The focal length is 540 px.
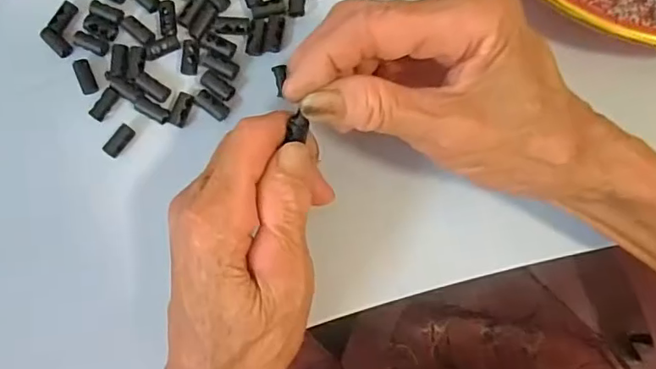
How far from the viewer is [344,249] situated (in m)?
0.274

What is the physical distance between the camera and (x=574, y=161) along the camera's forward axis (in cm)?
21.1

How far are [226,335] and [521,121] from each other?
132 mm

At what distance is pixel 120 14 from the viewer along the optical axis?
0.889 ft

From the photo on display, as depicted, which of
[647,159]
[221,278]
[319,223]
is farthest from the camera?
[319,223]

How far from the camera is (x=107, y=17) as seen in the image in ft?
0.878

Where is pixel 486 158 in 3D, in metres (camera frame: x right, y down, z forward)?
(0.055, -0.010, 0.208)

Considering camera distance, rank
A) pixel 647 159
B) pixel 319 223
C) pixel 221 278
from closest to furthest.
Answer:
pixel 221 278 → pixel 647 159 → pixel 319 223

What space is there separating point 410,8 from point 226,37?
0.111 metres

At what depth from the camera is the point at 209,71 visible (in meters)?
0.269

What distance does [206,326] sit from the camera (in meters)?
0.201

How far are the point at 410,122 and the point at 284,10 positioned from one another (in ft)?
0.360

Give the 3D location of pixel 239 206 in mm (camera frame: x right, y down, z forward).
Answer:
(-34, 8, 202)

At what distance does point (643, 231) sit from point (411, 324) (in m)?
0.209

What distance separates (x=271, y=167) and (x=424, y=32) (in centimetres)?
7.7

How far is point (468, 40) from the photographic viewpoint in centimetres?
20.3

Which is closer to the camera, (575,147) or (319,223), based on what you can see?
(575,147)

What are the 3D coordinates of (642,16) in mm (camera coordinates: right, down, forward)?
(144, -80, 276)

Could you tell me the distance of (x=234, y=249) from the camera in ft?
0.654

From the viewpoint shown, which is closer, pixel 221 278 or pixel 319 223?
pixel 221 278

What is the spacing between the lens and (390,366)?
401 mm

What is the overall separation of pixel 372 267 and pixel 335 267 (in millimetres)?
18

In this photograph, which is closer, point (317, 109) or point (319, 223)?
point (317, 109)
